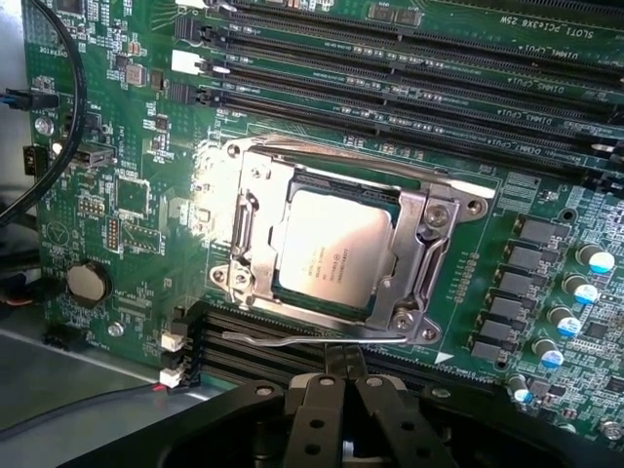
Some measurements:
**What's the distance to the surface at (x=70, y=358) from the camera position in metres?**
approx. 0.195 m

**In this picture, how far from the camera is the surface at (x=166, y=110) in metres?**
approx. 0.153 m

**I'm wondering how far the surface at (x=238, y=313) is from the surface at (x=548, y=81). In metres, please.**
approx. 0.149 m

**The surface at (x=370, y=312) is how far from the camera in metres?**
approx. 0.156 m

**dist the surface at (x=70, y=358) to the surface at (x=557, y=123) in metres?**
approx. 0.238 m

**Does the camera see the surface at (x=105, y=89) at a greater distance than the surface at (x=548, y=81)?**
yes

